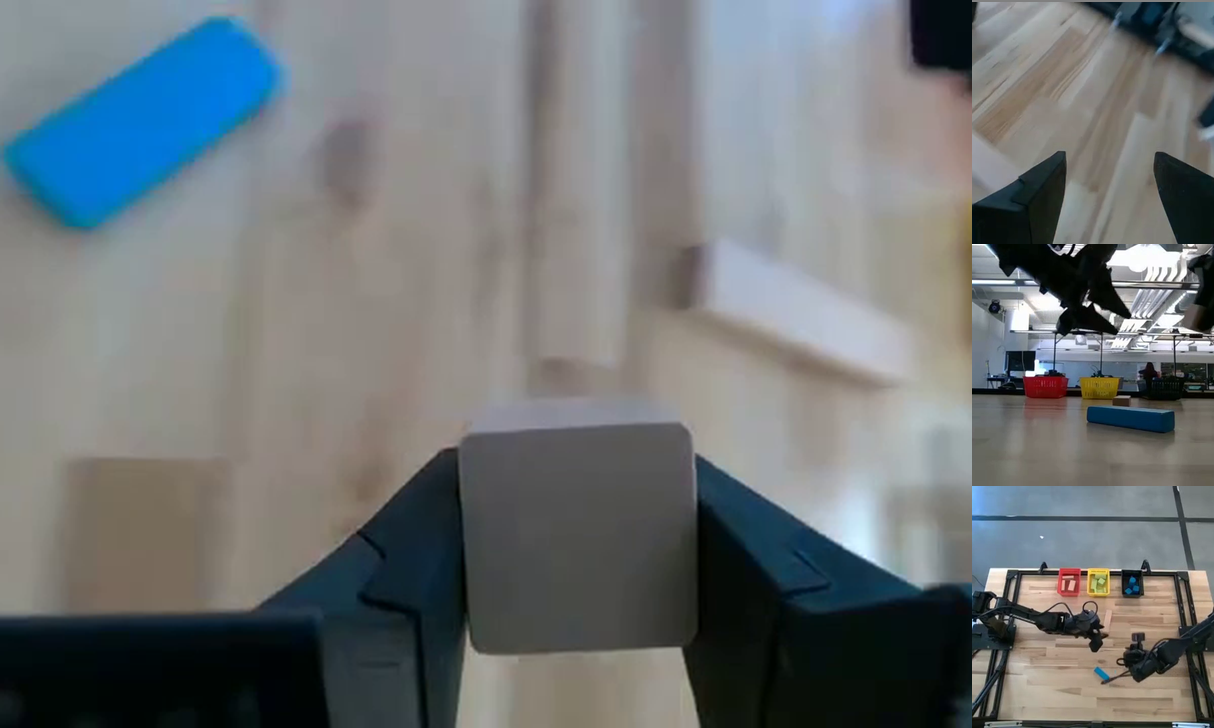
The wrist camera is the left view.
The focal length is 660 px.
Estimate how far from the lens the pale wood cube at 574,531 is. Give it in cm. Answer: 8.3 cm
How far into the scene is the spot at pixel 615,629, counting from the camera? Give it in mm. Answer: 83 mm
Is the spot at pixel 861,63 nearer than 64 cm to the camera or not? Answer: yep
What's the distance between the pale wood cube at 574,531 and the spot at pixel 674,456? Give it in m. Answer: 0.016 m
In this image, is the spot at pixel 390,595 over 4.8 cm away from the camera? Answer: yep
